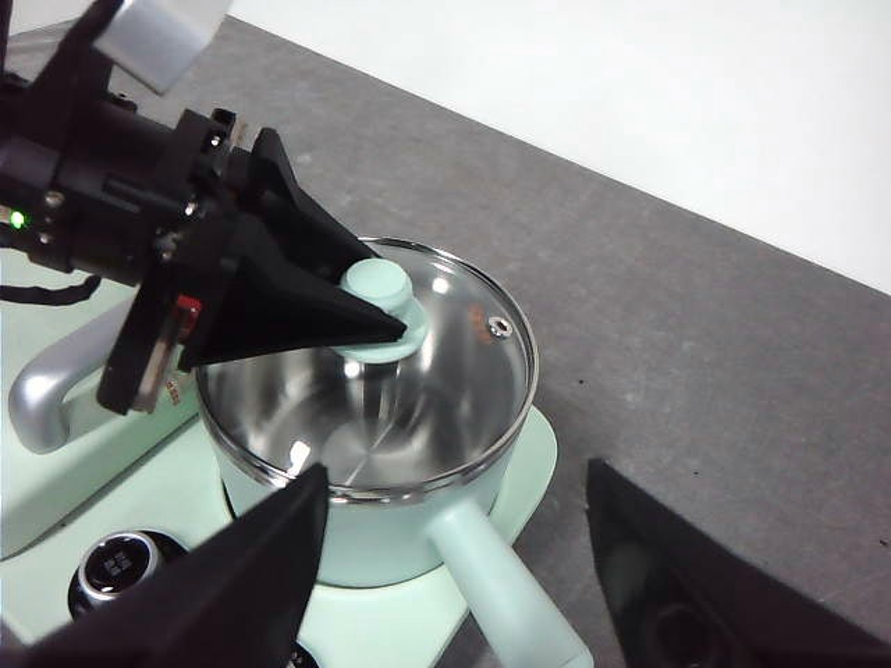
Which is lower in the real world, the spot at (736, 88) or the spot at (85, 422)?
the spot at (85, 422)
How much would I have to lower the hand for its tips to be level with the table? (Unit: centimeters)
26.0 cm
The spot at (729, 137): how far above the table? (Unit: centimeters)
8.7 cm
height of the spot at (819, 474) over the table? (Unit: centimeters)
0.0 cm
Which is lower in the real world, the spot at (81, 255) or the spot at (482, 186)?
the spot at (482, 186)
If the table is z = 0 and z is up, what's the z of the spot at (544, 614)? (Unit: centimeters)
12.3 cm
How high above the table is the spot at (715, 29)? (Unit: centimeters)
17.4 cm
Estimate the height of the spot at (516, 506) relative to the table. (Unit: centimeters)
5.2 cm
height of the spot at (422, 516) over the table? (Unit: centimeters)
12.3 cm
